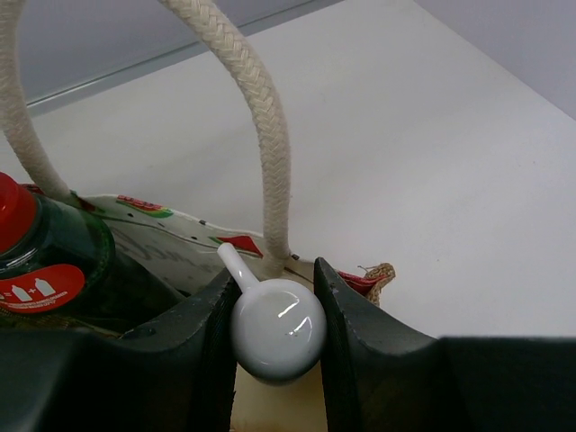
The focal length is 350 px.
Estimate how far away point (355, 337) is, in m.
0.07
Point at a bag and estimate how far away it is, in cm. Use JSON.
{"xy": [175, 243], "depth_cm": 19.2}
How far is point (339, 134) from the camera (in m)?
0.38
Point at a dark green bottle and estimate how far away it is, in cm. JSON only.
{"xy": [63, 267], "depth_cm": 13.4}
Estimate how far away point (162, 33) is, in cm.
49.7
